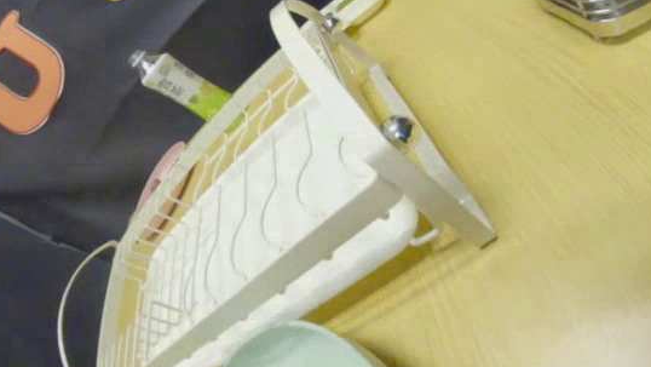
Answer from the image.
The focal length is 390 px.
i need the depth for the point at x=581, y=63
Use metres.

0.20 m

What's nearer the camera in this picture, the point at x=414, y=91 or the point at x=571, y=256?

the point at x=571, y=256

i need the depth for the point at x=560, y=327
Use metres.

0.12 m

